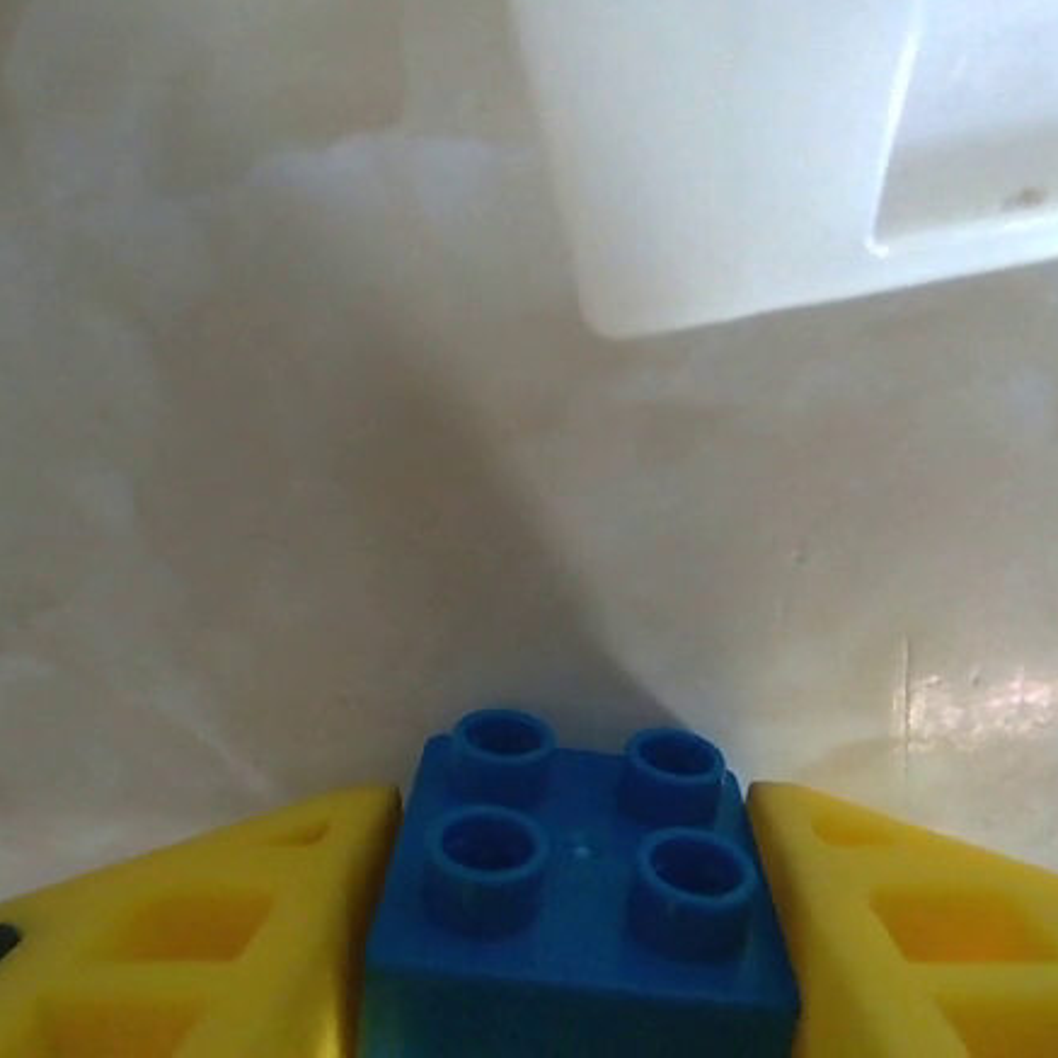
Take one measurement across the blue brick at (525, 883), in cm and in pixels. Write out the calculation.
Actual size ≈ 3.0 cm
Endpoints: (386, 883), (763, 883)
Size in pixels = 763 - 386 = 377 px
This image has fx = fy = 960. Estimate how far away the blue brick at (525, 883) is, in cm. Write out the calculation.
Depth = focal length · actual size / size in pixels = 960 · 3.0 / 377 = 7.6 cm
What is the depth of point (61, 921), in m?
0.064
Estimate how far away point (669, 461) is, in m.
0.088
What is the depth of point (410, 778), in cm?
9.8
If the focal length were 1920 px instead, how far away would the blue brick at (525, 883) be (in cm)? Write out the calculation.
Depth = focal length · actual size / size in pixels = 1920 · 3.0 / 377 = 15.3 cm
